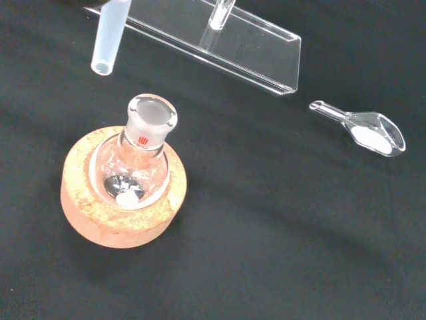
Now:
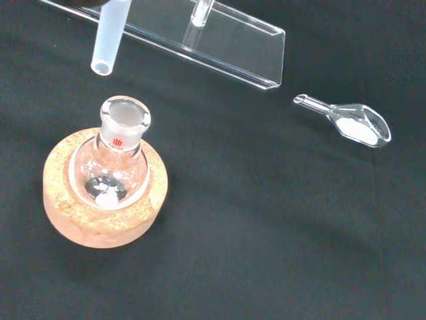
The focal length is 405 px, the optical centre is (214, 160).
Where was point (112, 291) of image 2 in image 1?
[128, 292]
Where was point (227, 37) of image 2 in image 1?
[243, 41]
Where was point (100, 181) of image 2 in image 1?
[121, 180]
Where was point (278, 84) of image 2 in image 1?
[294, 89]
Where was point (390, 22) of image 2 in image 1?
[403, 32]
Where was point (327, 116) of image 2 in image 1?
[343, 123]
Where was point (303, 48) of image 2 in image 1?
[317, 55]
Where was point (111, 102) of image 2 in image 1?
[139, 99]
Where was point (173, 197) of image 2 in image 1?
[189, 198]
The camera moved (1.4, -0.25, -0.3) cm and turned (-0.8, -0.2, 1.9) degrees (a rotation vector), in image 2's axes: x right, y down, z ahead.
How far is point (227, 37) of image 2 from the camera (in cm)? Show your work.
Same point in image 1: (243, 41)
Lens distortion: small
With the camera's turn undone = (243, 41) rotated by (0.8, 0.2, -1.9) degrees = (240, 34)
Disparity in x = 240 - 227 = 13 px
Pixels from centre = 240 - 214 = 26 px
Depth = (focal length * move right - pixels from centre * move ahead) / disparity = (405 * 1.4 - 26 * (-0.3)) / 13 = (567 - (-7.8)) / 13 = 574.8 / 13 = 44.2 cm
